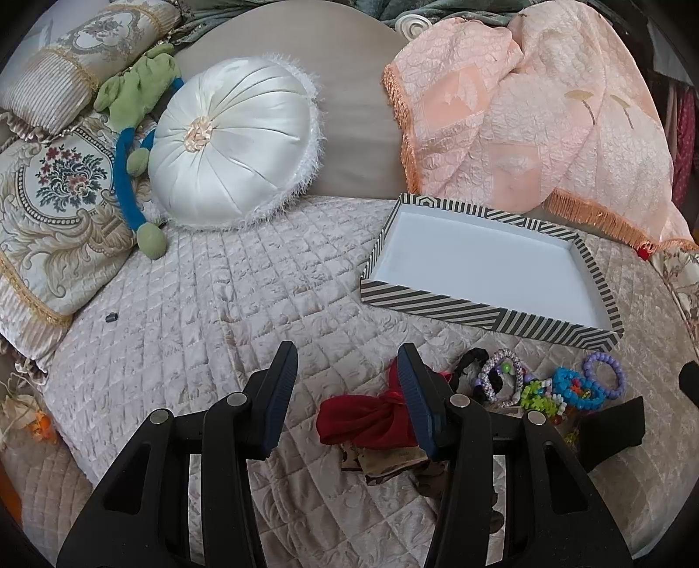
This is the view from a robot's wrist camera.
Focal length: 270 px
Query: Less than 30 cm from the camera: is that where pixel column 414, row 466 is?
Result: Yes
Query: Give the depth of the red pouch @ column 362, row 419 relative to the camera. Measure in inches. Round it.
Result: The depth is 7 in.
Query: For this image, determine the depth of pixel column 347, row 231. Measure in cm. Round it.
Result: 42 cm.
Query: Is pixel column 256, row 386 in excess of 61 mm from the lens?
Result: Yes
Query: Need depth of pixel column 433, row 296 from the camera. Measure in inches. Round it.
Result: 10 in from the camera.
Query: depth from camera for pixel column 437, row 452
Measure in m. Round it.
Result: About 0.06 m from the camera.
